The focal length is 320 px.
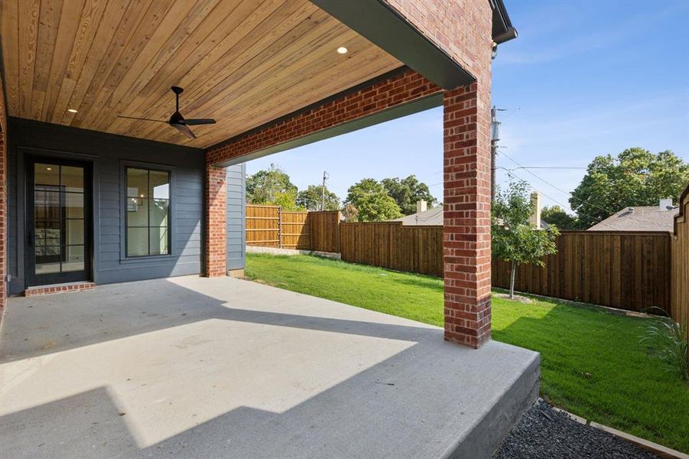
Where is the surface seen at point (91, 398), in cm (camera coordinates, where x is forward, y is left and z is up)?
(206, 163, -109)

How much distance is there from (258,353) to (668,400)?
135 inches

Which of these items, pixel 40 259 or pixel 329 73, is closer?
pixel 329 73

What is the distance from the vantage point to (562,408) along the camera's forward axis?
2.53 m

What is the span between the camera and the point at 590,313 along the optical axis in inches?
226

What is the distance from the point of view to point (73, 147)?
5426mm

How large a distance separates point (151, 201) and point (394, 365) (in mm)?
5920

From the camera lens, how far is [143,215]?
246 inches

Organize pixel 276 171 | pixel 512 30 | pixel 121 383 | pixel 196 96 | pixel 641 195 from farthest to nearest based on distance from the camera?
1. pixel 276 171
2. pixel 641 195
3. pixel 196 96
4. pixel 512 30
5. pixel 121 383

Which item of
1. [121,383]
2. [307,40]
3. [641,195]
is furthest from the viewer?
[641,195]

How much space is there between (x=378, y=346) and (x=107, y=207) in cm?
555

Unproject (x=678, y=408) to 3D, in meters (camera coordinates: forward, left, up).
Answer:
(2.51, -2.62, -1.40)

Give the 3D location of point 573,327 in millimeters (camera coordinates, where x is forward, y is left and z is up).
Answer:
(4746, -3396, -1448)

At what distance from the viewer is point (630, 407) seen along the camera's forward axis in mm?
2527

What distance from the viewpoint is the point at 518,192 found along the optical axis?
6891mm

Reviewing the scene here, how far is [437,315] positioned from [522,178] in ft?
13.4

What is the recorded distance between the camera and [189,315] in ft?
13.0

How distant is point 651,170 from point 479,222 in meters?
28.3

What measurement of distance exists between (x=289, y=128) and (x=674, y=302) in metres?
6.47

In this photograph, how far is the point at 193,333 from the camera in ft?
10.9

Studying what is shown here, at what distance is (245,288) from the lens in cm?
565

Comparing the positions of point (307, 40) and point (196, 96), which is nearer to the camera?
point (307, 40)

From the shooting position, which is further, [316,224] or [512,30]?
[316,224]
